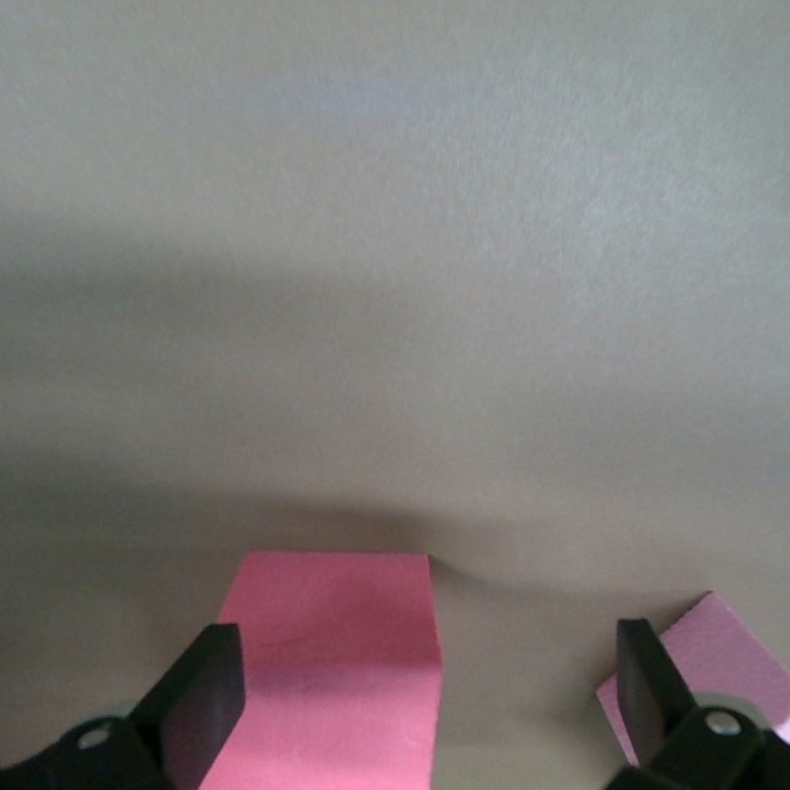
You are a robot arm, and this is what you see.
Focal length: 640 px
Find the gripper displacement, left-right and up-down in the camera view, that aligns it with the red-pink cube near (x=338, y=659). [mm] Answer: left by 22; down by 2
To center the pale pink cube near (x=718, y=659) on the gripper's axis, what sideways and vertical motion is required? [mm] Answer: right by 91; down by 30
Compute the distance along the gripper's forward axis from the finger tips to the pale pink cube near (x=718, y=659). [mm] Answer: 39
